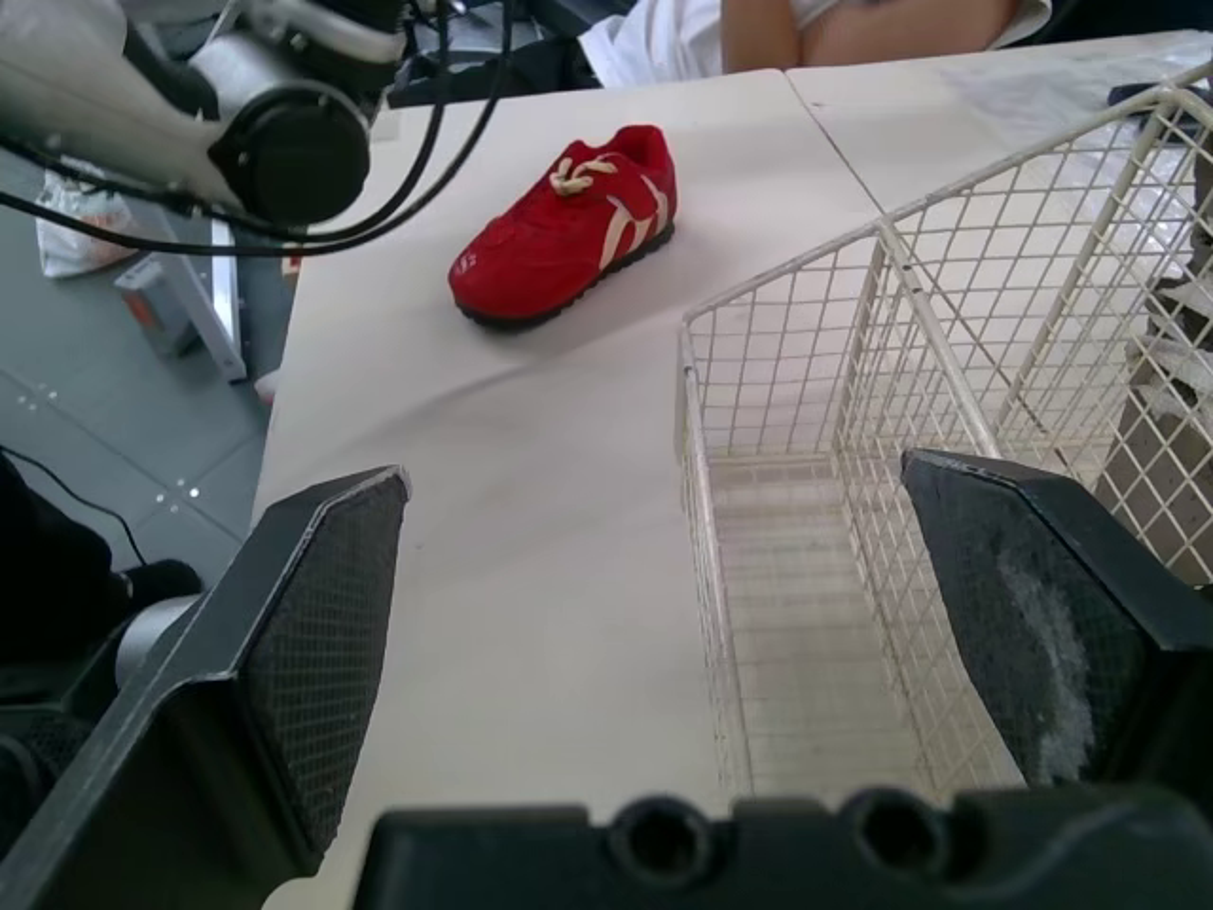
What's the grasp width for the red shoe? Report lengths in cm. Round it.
approx. 7 cm
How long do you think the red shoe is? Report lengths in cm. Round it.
approx. 15 cm
